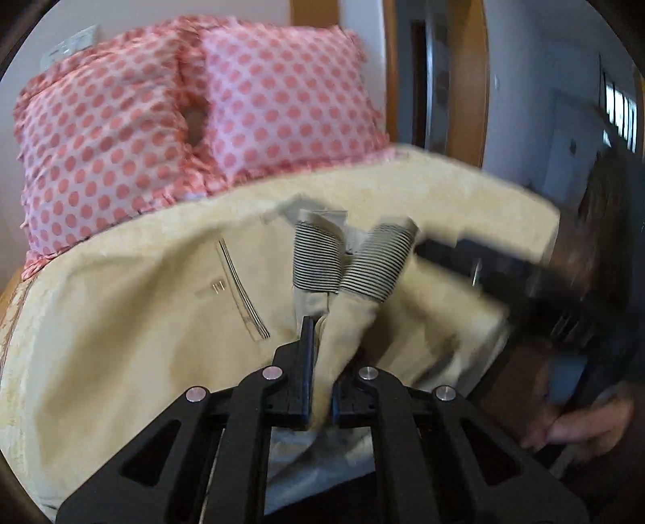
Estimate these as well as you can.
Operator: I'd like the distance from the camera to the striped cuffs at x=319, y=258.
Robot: 117 mm
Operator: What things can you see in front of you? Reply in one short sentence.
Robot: I can see a bed with a pale yellow cover, two frilly pillows, a beige garment with a zipper and striped cuffs, my black gripper, another dark device, and part of a person's hand.
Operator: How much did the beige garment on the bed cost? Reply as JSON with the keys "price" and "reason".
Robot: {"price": null, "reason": "The photo doesn't show what the garment cost."}
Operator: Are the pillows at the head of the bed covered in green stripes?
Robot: No, the pillows are pink with darker pink polka dots.
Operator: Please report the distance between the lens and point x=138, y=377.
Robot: 116 mm
